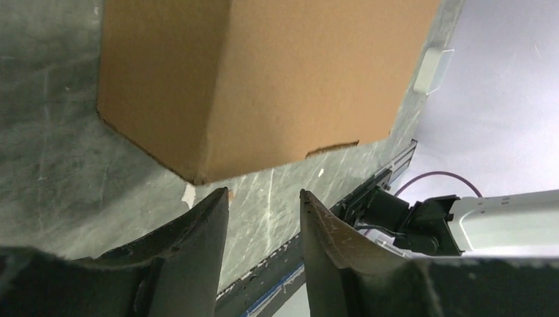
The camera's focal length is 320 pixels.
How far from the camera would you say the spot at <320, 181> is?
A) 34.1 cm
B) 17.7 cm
A) 34.1 cm
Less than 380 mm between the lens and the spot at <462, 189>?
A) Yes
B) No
B) No
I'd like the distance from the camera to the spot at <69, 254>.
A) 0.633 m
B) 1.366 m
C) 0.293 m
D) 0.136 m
D) 0.136 m
